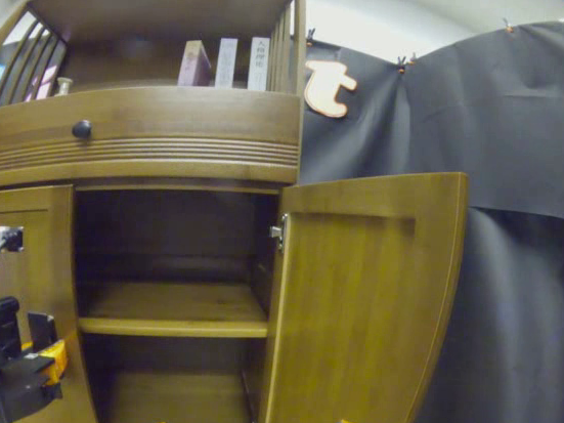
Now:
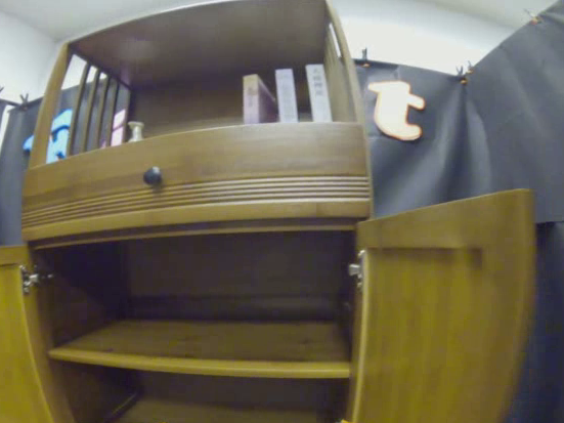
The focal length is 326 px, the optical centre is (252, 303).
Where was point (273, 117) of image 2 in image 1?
[208, 82]
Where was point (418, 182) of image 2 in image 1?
[335, 157]
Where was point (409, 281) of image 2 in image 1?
[335, 245]
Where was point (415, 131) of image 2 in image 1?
[341, 110]
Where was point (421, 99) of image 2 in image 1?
[354, 81]
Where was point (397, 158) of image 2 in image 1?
[319, 132]
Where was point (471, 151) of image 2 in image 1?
[393, 134]
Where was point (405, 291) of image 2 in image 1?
[330, 255]
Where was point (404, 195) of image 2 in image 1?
[321, 167]
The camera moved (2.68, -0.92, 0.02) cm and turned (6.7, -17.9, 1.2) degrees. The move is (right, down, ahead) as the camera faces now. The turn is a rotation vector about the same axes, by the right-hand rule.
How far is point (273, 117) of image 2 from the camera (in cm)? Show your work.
In image 1: (208, 82)
Lens distortion: too large to triangulate
Depth by eye ≈ 64.1 cm
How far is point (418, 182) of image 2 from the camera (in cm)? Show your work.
In image 1: (335, 157)
Lens distortion: too large to triangulate
Depth by eye ≈ 85.9 cm
